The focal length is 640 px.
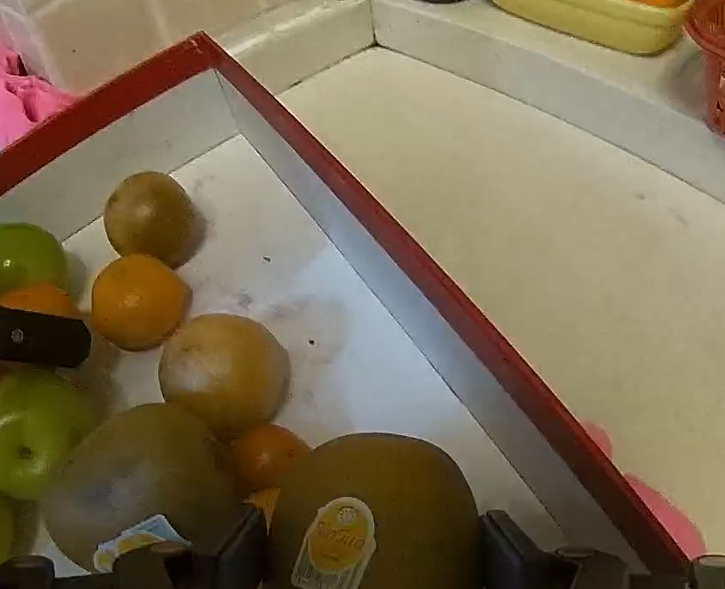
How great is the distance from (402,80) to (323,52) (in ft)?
0.218

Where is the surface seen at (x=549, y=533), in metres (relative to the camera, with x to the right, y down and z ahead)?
(0.058, 0.073, 0.184)

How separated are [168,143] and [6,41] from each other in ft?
0.691

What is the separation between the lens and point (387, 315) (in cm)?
25.0

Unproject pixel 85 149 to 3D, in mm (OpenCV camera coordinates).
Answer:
(-139, -76, 300)

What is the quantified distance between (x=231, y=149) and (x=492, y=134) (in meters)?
0.165

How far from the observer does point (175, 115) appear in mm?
315

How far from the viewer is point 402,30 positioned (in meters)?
0.461

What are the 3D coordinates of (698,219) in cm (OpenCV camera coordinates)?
(18.9, -4.6, 33.0)

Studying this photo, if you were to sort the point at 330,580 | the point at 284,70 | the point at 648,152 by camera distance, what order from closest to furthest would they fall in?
the point at 330,580 < the point at 648,152 < the point at 284,70

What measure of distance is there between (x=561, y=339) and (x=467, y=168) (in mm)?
132

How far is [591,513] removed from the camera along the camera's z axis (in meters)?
0.153

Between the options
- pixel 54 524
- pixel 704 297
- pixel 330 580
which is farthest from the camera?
pixel 704 297

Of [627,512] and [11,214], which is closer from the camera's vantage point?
[627,512]

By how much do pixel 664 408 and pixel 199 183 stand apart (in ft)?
0.819

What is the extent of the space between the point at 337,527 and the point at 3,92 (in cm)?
37.0

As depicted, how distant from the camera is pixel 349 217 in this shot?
0.746 ft

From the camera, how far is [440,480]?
12.7 cm

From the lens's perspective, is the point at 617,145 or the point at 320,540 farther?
the point at 617,145

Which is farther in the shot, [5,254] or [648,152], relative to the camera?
[648,152]

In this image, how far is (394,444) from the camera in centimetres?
13.2

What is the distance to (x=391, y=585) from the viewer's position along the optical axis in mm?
111

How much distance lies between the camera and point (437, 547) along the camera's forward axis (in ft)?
0.383
